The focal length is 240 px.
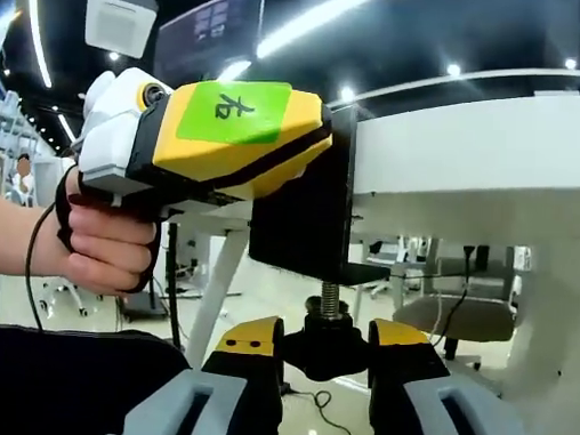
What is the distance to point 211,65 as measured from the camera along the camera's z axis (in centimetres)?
76.9

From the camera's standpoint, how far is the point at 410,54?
2.110 m

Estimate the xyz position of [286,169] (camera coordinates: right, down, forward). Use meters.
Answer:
(-0.001, -0.014, 0.071)

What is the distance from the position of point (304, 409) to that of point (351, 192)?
981mm

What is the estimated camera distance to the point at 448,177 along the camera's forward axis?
0.056 m

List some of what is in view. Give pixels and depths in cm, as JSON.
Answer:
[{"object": "black clamp fixture", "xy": [299, 216], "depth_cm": 7.8}, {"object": "floor", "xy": [336, 410], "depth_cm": 69.5}, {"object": "black knob", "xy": [324, 329], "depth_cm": 9.1}, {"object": "white desk", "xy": [500, 158], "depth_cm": 4.4}]

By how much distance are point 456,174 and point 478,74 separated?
10.875 ft

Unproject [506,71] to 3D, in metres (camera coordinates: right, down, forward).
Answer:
(2.520, -1.765, 1.585)

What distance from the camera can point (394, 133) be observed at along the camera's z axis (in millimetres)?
67

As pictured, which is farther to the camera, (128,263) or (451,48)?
(451,48)

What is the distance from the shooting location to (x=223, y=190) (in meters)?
0.079

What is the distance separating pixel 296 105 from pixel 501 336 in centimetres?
94.0

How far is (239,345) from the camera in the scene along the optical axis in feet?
0.267

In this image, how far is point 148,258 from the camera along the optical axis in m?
0.136

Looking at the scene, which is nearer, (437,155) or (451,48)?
(437,155)

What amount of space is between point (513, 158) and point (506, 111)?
1.4cm

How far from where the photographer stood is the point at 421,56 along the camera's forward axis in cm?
207.7
